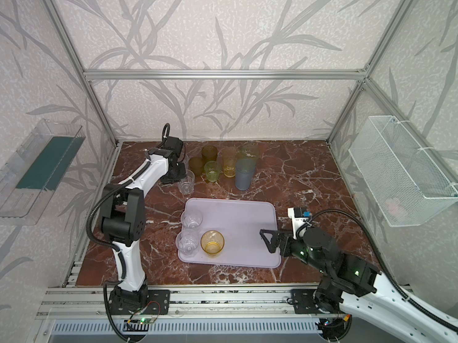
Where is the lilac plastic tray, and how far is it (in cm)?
(239, 221), 96.7 cm
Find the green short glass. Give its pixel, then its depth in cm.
(212, 168), 107.2 cm
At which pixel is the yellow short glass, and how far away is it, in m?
(212, 241), 0.869 m
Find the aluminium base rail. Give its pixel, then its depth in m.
(57, 302), 0.766 m
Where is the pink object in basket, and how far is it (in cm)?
(392, 204), 76.6 cm
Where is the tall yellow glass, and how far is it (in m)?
(228, 155), 1.048 m
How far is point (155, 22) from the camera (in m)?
0.834
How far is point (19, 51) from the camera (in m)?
0.673
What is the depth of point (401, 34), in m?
0.820
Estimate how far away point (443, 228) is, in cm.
67.4
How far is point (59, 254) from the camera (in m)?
0.842
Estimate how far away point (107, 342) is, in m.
0.696
